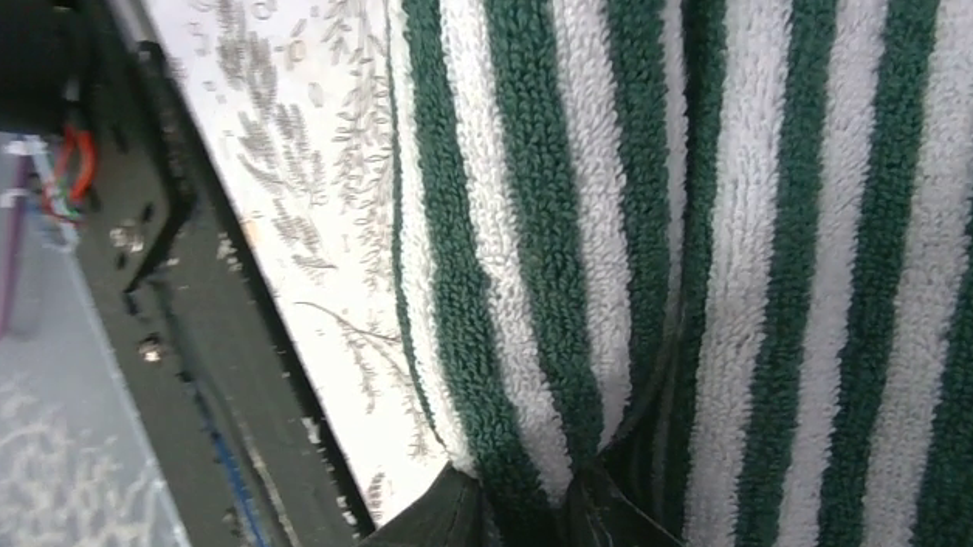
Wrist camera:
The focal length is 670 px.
In this picture, how far from the camera is the striped towel located at (837, 202)?

The depth is 4.4 in.

Left or right of the claw is the striped towel located at (837, 202)?

Pretty sure it's right.

